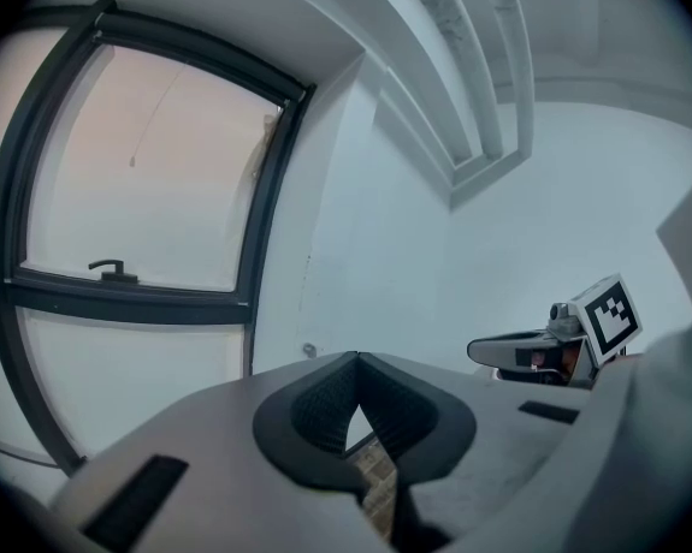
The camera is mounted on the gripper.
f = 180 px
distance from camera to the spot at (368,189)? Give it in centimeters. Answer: about 54.2 cm
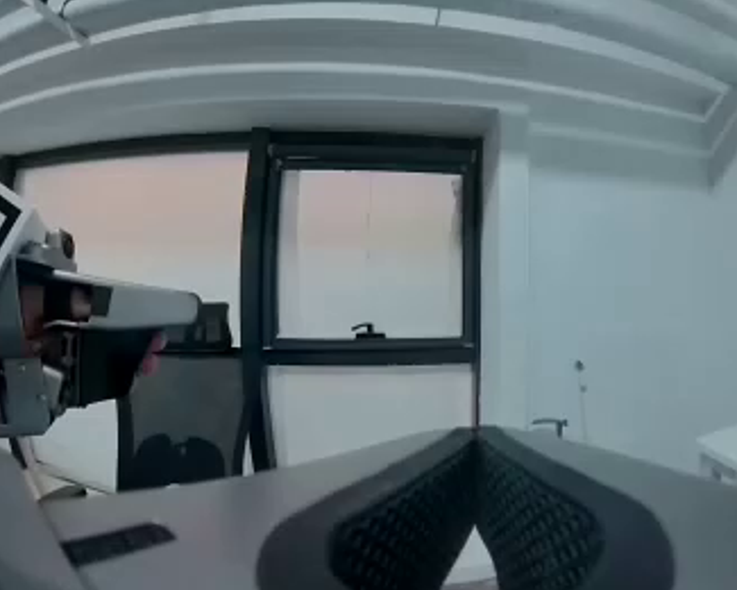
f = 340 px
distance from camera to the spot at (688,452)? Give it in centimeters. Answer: about 106.9 cm
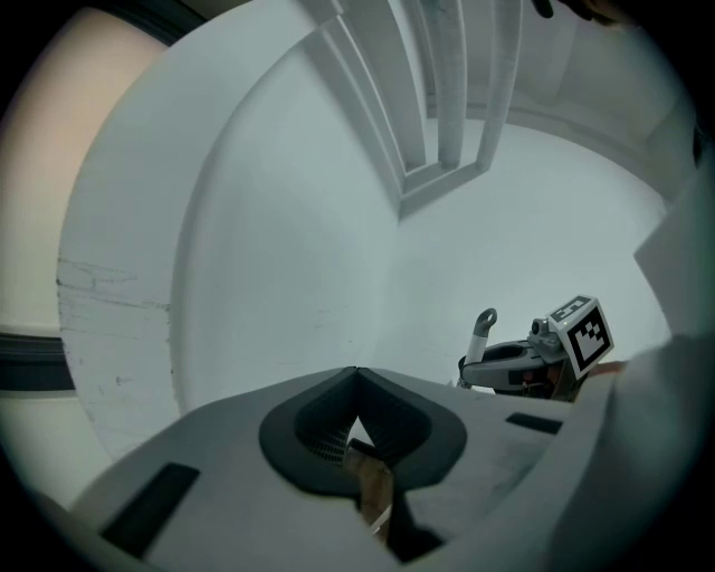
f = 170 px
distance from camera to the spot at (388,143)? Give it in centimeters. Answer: about 65.2 cm
